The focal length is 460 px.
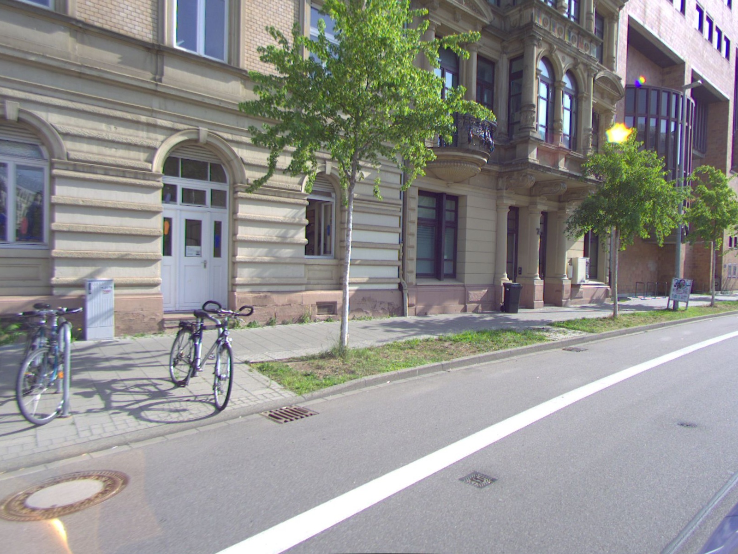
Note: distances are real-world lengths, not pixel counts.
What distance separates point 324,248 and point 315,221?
809 millimetres

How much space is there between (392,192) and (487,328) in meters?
4.40

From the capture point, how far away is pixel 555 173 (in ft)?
48.4

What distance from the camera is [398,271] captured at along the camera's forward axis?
12.6 m

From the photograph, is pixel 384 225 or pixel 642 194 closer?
pixel 384 225

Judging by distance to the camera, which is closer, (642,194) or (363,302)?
(363,302)

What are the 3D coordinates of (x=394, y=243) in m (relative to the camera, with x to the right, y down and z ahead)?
(0.70, -0.89, 12.42)

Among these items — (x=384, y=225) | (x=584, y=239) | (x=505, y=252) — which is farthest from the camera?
(x=584, y=239)

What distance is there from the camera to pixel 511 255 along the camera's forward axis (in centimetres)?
1654

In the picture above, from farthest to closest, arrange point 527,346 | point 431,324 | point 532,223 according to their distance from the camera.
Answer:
point 532,223 → point 431,324 → point 527,346

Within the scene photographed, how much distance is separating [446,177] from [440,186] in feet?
1.06

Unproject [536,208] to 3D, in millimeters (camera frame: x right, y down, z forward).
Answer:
(5904, -2317, 15871)

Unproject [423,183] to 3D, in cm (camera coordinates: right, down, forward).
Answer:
(154, -253, 1287)

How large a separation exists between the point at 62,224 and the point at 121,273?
120 cm

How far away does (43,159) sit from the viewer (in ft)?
26.9

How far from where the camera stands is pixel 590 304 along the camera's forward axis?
17.8 meters

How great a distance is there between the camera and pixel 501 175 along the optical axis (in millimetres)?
14711

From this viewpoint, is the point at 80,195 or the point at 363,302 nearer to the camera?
the point at 80,195

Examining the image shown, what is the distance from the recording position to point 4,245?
7939mm

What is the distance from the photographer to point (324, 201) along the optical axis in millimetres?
12118

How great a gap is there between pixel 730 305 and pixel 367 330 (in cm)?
1933

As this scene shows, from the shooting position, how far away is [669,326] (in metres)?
13.3

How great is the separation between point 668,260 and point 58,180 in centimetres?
2867
